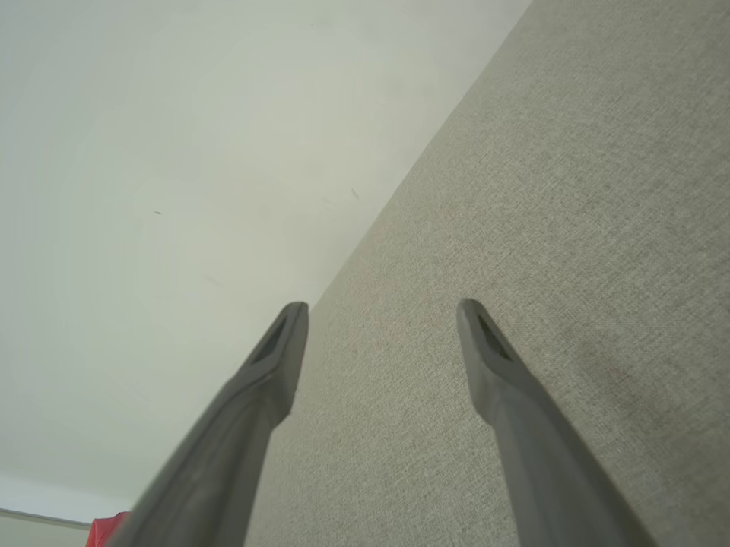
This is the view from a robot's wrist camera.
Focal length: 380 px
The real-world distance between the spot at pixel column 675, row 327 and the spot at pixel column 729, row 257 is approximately 2.9 centimeters.
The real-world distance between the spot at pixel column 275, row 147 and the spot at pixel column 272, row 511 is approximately 48.3 centimeters.
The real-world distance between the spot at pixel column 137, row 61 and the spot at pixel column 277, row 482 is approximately 54.5 centimeters.
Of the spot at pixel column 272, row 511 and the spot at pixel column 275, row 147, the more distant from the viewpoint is the spot at pixel column 275, row 147.
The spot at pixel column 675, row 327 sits 12.2 centimeters from the camera.
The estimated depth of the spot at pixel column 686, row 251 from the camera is 12.9 centimeters.
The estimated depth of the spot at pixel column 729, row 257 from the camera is 11.7 centimeters.
